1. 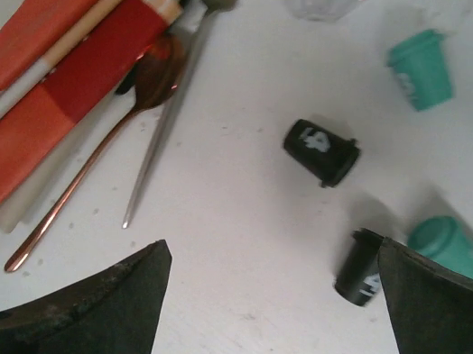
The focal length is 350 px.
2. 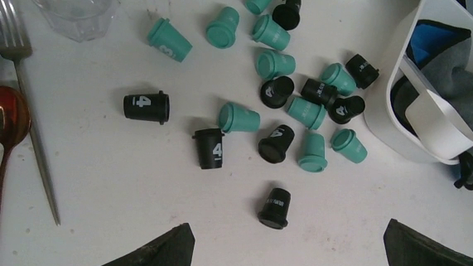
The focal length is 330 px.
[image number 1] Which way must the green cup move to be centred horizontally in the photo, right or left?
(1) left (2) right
1
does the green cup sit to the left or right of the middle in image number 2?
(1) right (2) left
2
